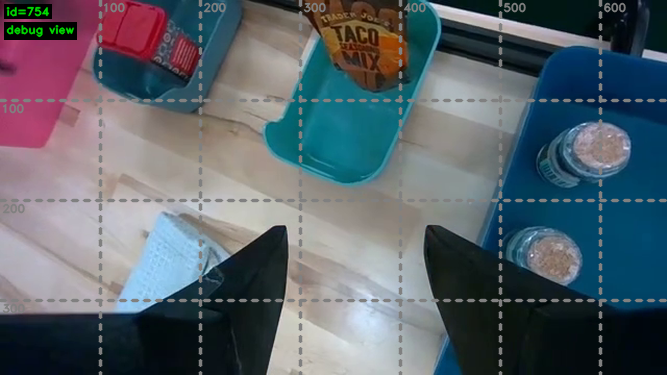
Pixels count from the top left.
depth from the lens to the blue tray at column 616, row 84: 23.6 centimeters
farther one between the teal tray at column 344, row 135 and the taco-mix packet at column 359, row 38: the teal tray
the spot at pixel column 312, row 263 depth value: 31.3 centimeters
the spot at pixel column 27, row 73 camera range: 36.8 centimeters
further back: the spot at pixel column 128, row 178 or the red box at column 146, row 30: the spot at pixel column 128, row 178
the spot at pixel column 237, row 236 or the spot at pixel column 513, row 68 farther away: the spot at pixel column 237, row 236
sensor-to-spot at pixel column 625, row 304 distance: 24.8 centimeters
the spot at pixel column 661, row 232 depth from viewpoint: 24.8 centimeters
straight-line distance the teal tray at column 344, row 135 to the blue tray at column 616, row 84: 20.7 centimeters
